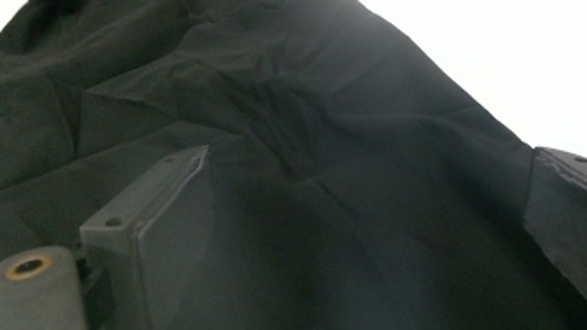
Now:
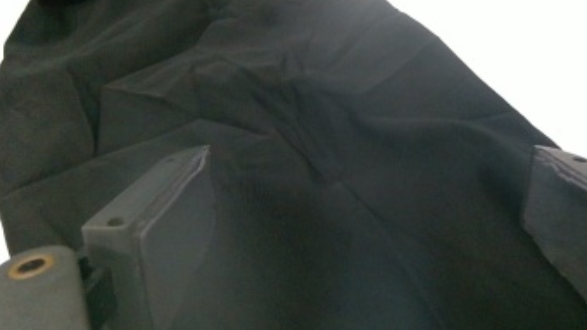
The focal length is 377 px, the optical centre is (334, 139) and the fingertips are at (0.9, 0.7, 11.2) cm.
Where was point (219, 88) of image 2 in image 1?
[197, 91]
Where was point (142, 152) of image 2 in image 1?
[121, 154]
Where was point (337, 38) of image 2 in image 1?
[311, 40]
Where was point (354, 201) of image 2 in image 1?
[326, 196]
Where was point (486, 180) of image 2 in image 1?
[451, 173]
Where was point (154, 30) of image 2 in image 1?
[136, 35]
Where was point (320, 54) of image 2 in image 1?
[294, 55]
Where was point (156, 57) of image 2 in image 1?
[135, 62]
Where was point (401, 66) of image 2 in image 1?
[372, 64]
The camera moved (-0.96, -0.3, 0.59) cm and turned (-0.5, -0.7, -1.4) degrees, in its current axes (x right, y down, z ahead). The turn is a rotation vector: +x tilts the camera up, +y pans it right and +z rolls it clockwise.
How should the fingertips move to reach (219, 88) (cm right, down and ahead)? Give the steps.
In image 1: (197, 91)
Lens distortion: small
Corrected for the turn = (197, 91) rotated by (0.5, 0.7, 1.4) degrees = (203, 85)
Disparity in x = 203 - 219 = -16 px
Pixels from centre = 203 - 334 = -131 px
Depth = (focal length × move right - pixels from centre × move ahead) / disparity = (377 × (-0.96) - (-131) × 0.59) / (-16) = (-361.92 - (-77.29)) / (-16) = -284.63 / (-16) = 17.8 cm
Right of the camera = (x - centre x) × depth / focal length = (219 - 334) × 17.8 / 377 = -5.4 cm
Down from the camera = (y - centre y) × depth / focal length = (88 - 139) × 17.8 / 377 = -2.4 cm
Offset = (right, down, depth) - fingertips = (-5.4, -2.4, 17.8) - (0.9, 0.7, 11.2) = (-6.3, -3.1, 6.6) cm
If I closed now, would that point be between the fingertips? no
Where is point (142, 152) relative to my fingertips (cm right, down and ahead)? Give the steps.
In image 1: (121, 154)
Lens distortion: small
Corrected for the turn = (121, 154) rotated by (0.5, 0.7, 1.4) degrees = (127, 146)
Disparity in x = 127 - 142 = -15 px
Pixels from centre = 127 - 334 = -207 px
Depth = (focal length × move right - pixels from centre × move ahead) / disparity = (377 × (-0.96) - (-207) × 0.59) / (-15) = (-361.92 - (-122.13)) / (-15) = -239.79 / (-15) = 16.0 cm
Right of the camera = (x - centre x) × depth / focal length = (142 - 334) × 16.0 / 377 = -8.1 cm
Down from the camera = (y - centre y) × depth / focal length = (152 - 139) × 16.0 / 377 = 0.6 cm
Offset = (right, down, depth) - fingertips = (-8.1, 0.6, 16.0) - (0.9, 0.7, 11.2) = (-9.0, -0.1, 4.8) cm
If I closed now, would that point be between the fingertips? no
